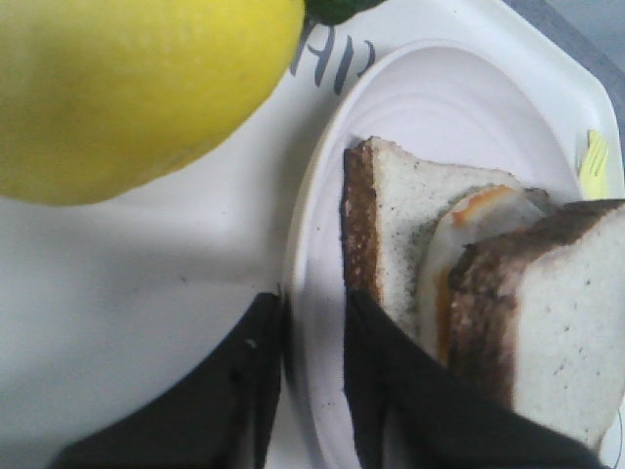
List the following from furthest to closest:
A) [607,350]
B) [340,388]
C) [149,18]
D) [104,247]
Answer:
[607,350], [340,388], [104,247], [149,18]

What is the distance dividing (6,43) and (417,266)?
0.13 metres

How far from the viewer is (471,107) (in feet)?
0.71

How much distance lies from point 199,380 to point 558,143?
21.3 centimetres

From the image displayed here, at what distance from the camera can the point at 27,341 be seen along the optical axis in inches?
4.32

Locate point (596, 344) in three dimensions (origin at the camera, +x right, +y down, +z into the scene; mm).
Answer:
(104, 48, 177)

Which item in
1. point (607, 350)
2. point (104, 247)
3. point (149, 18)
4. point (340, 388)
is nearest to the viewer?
point (149, 18)

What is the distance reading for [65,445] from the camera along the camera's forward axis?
112 mm

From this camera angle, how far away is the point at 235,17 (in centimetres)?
8.8

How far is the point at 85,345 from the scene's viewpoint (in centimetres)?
11.7

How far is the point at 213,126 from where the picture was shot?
0.09m

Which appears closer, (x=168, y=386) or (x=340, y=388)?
(x=168, y=386)

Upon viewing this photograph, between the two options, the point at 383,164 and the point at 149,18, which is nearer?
the point at 149,18

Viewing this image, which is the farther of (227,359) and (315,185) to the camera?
(315,185)

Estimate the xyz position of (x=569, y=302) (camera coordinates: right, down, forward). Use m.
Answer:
(0.083, 0.029, 0.157)

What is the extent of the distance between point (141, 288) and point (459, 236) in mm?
102

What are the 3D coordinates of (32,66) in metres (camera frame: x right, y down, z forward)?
(-0.042, -0.022, 0.072)

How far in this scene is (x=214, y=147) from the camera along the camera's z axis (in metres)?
0.10

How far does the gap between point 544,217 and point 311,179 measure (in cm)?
10.2

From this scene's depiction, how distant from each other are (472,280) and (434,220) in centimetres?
4.3

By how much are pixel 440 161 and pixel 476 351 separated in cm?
10.1

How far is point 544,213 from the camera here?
0.20 m

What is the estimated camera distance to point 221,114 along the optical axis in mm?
91
